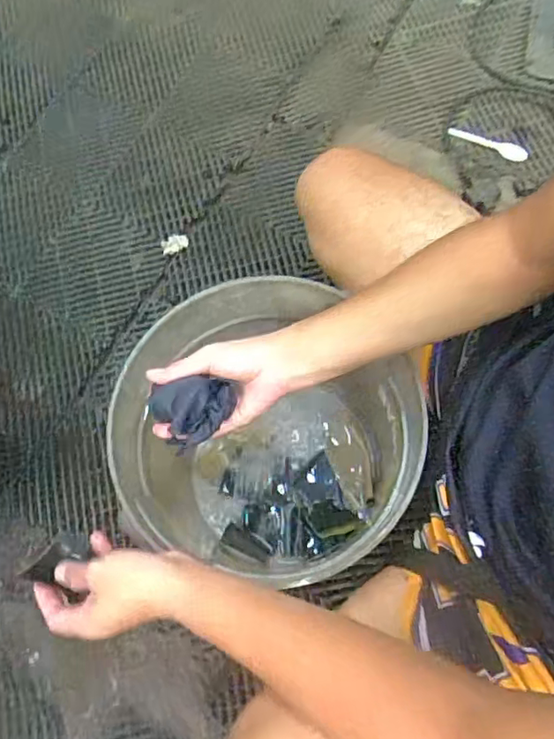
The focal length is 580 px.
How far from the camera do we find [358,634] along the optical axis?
0.406 metres

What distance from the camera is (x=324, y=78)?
1.051 metres

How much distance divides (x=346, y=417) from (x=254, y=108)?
1.969 feet

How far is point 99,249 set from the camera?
99.6cm

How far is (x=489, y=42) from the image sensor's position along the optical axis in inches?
40.92

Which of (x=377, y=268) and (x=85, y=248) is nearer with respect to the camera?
(x=377, y=268)

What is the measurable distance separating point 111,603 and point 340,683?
19.5cm

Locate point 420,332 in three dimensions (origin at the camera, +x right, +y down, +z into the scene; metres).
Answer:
(0.128, -0.033, 0.516)

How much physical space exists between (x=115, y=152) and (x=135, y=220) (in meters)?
0.159

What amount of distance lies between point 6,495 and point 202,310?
462mm

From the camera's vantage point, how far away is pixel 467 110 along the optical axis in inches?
39.54

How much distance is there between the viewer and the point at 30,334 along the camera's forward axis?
94.8 centimetres

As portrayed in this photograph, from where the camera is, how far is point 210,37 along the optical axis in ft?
3.595

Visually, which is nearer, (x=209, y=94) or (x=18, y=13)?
(x=209, y=94)

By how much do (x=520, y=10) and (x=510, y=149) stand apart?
28.6 cm

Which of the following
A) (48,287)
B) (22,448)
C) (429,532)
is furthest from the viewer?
(48,287)

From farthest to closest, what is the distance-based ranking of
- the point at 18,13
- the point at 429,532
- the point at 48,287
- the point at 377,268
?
the point at 18,13 > the point at 48,287 > the point at 377,268 > the point at 429,532

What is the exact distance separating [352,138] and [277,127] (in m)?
0.135

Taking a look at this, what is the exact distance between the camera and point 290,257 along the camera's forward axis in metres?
0.969

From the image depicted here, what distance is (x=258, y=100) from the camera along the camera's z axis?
3.456ft

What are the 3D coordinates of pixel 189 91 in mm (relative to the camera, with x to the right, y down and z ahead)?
(-162, -513, 1067)

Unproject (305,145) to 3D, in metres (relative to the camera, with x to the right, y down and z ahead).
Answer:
(0.051, -0.398, 1.029)

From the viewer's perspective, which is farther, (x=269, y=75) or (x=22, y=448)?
(x=269, y=75)
